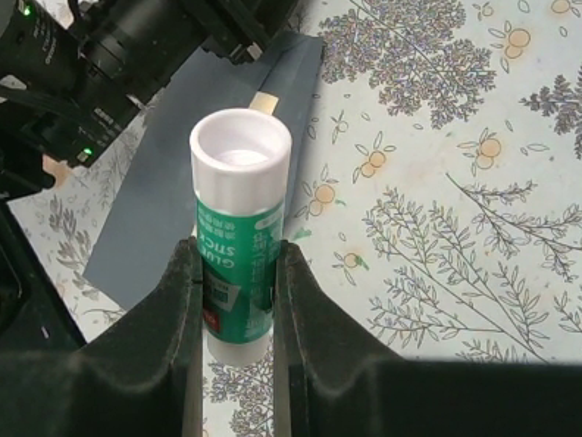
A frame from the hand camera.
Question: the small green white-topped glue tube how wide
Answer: 18 millimeters

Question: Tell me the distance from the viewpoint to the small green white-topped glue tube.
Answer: 116 millimeters

